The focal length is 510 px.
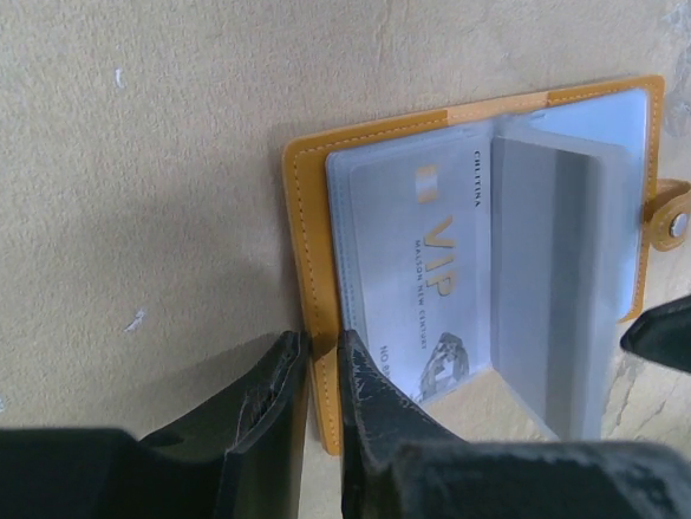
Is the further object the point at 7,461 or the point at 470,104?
the point at 470,104

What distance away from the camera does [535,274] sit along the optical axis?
163 mm

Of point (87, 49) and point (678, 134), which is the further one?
point (678, 134)

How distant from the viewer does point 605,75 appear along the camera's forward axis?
0.193 meters

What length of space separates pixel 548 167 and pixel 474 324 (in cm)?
6.0

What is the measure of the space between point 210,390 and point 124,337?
30mm

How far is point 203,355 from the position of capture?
141mm

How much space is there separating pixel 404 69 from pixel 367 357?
0.280 feet

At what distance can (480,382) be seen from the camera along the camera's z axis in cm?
20.5

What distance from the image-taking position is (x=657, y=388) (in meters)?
0.286

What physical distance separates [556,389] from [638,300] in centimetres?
9.4

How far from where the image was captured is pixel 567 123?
0.574 ft

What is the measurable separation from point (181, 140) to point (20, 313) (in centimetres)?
5.4

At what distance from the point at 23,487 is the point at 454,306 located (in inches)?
5.92

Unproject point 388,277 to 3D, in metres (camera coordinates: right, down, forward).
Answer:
(0.013, 0.005, 0.153)

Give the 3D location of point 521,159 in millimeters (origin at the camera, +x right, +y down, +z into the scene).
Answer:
(54, -31, 155)

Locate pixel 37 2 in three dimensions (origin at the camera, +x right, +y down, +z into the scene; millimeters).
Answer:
(-62, -52, 102)

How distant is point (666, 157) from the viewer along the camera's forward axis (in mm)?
229

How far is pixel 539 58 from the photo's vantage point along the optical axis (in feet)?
0.570

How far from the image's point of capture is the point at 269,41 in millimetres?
127

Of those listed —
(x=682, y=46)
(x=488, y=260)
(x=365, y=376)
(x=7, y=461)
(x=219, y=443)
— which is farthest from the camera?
(x=682, y=46)

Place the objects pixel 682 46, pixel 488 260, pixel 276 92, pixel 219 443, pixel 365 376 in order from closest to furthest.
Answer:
pixel 219 443 → pixel 365 376 → pixel 276 92 → pixel 488 260 → pixel 682 46

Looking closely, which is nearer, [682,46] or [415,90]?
[415,90]
